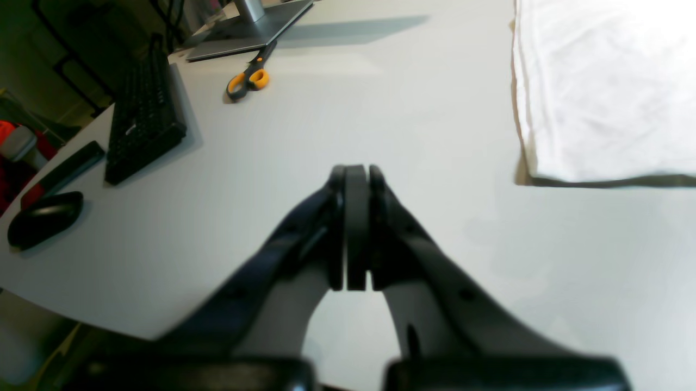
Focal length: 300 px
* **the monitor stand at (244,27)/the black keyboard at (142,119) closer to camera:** The black keyboard.
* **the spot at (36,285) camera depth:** 33.3 centimeters.
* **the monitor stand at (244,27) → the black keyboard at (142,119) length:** 37.9 centimeters.
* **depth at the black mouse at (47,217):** 37.8 centimeters.
